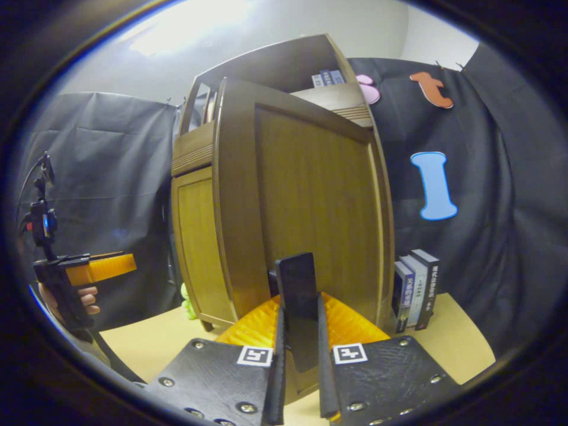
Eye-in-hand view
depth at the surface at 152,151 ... 0.772m
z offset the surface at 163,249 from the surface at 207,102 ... 0.113m
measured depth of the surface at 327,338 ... 0.076m
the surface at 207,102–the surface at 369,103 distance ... 0.707m
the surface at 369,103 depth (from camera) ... 0.652m
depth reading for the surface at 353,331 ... 0.080m
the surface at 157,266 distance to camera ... 0.710m
